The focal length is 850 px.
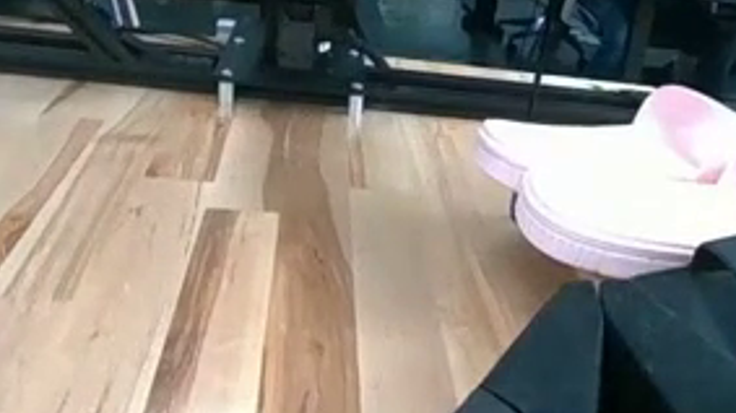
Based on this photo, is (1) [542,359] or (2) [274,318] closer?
(1) [542,359]

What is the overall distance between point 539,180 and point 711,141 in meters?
0.150

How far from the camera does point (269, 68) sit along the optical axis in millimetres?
748

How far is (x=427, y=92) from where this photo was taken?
0.800 metres

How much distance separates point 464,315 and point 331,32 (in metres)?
0.382

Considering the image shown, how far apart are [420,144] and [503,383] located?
0.625 meters

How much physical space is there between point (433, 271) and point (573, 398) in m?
0.434

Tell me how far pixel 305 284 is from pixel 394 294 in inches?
1.90

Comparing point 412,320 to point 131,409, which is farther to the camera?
point 412,320

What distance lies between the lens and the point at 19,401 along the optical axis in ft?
1.231

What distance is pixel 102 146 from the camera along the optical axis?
0.622 m

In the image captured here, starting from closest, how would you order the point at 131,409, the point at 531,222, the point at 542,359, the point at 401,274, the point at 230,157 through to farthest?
the point at 542,359
the point at 131,409
the point at 531,222
the point at 401,274
the point at 230,157

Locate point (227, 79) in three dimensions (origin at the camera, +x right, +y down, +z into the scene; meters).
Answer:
(-0.112, -0.106, 0.728)

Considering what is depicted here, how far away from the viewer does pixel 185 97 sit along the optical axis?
2.414 feet

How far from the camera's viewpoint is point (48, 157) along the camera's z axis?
23.61 inches

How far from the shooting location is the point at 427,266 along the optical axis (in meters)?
0.510

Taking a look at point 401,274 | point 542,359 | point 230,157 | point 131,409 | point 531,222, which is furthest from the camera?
point 230,157

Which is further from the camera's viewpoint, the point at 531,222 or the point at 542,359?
the point at 531,222

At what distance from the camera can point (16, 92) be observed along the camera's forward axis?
0.704m

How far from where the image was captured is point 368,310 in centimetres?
45.9

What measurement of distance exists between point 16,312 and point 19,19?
45.9cm

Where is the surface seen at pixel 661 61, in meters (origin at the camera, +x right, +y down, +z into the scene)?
(1.272, -0.631, 3.478)

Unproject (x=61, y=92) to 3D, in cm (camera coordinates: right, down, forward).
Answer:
(-23.6, -9.1, 71.5)
